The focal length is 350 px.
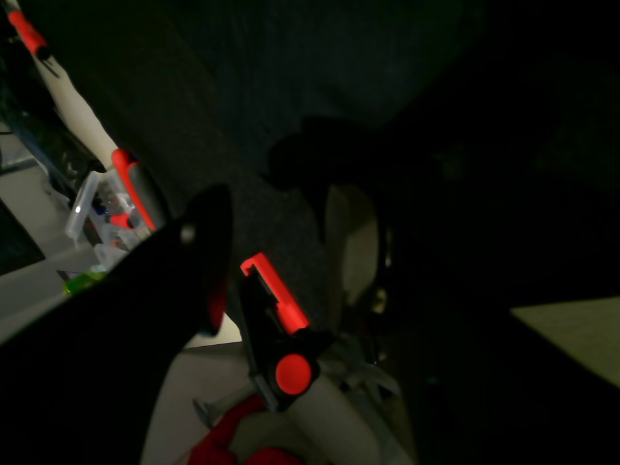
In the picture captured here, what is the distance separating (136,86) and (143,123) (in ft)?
0.11

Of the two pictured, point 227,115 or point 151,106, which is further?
point 151,106

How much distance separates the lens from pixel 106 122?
34.0 centimetres

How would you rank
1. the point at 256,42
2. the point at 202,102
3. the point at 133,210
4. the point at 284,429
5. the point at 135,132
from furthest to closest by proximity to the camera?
the point at 284,429, the point at 133,210, the point at 135,132, the point at 202,102, the point at 256,42

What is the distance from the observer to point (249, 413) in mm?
1643

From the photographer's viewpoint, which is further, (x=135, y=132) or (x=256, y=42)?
(x=135, y=132)

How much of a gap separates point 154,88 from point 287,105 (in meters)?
0.13

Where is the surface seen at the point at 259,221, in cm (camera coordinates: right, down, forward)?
(-3.0, -0.6, 20.8)

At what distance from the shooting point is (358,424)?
51.91 inches

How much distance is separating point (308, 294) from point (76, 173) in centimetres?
44.4

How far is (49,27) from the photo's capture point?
0.33 meters

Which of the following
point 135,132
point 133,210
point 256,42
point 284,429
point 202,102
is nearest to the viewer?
point 256,42

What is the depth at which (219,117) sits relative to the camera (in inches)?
7.02

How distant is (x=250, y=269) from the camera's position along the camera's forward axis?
0.24m

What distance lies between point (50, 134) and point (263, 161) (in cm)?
53.3

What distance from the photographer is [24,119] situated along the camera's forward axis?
20.92 inches

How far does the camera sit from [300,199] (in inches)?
6.60

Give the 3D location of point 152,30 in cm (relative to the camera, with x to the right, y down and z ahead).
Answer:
(-8.4, -10.8, 18.2)

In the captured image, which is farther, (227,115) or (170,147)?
(170,147)

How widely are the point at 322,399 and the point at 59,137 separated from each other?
1247 millimetres

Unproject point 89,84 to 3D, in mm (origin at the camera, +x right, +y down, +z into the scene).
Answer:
(-209, -141, 320)

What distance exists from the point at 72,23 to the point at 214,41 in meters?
0.23

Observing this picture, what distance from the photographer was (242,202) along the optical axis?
0.21 metres
